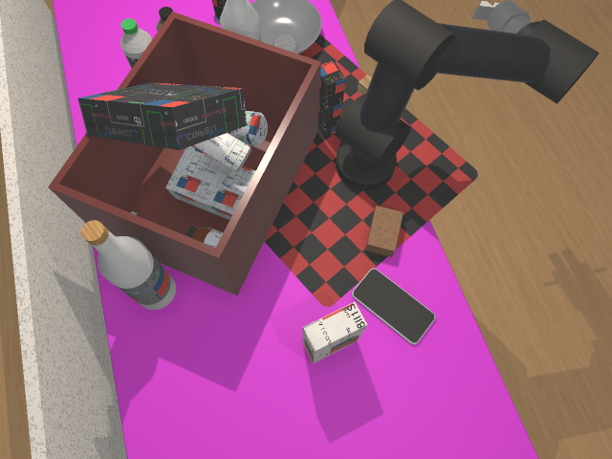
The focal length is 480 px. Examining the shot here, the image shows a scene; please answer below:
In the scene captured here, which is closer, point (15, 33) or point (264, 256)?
point (264, 256)

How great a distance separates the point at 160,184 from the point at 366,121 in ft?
1.468

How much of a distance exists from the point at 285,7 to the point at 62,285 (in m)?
0.803

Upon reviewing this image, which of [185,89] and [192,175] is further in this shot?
[192,175]

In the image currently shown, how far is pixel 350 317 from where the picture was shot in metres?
0.747

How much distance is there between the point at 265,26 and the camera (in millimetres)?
1162

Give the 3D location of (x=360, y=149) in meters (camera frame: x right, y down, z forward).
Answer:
(0.102, -0.148, 0.890)

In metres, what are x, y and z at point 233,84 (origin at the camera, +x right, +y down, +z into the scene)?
(-0.151, -0.302, 1.002)

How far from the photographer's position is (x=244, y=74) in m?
0.955

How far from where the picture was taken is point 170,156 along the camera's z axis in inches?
40.42

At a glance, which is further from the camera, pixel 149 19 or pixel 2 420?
pixel 2 420

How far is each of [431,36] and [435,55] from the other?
1.15 inches

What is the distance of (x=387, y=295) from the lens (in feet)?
2.982

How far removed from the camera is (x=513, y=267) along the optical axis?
6.010 ft

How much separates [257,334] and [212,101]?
16.69 inches

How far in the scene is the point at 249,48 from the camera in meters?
0.880

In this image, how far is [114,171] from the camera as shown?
2.916ft
